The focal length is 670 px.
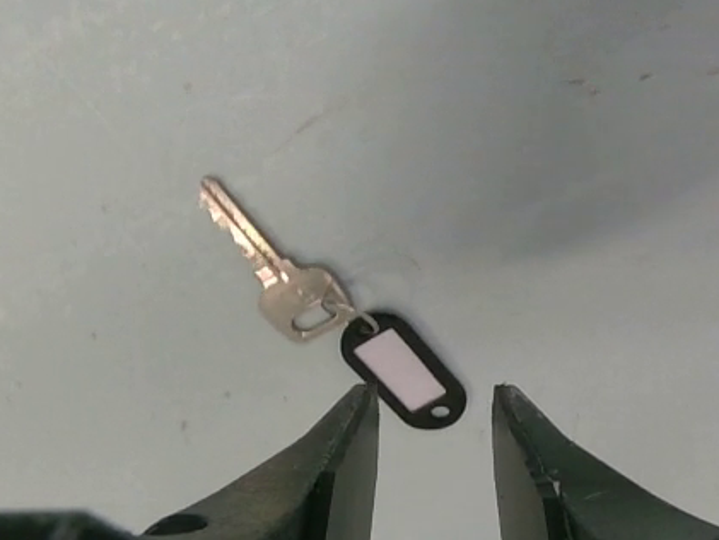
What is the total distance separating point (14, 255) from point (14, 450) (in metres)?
0.077

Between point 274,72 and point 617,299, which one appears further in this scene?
point 617,299

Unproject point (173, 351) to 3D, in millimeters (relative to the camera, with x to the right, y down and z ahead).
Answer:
(-55, 24, 205)

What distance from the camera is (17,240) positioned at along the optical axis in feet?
0.624

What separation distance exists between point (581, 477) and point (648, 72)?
106 mm

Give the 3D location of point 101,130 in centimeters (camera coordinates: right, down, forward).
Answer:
(-6.2, -3.3, 17.2)

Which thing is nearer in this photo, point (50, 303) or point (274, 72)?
point (274, 72)

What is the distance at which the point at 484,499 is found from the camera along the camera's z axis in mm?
226

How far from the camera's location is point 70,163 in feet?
0.582

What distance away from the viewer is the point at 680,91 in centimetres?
15.3

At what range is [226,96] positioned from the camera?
6.50 inches

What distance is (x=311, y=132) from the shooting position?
167 mm

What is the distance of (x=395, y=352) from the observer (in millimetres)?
197

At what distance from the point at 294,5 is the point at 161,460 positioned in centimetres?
15.2

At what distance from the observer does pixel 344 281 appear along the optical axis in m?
0.187

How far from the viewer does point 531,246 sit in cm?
17.6

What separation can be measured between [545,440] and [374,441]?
0.151 feet

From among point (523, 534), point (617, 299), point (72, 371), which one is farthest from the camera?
point (72, 371)

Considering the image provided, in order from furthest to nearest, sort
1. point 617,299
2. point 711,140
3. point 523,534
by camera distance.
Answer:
point 617,299 > point 711,140 > point 523,534

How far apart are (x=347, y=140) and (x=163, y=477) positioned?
0.451 feet

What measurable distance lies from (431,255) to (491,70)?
0.165ft

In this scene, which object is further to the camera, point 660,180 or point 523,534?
point 660,180

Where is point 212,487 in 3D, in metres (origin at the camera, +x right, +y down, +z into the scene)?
(-0.050, 0.076, 0.233)
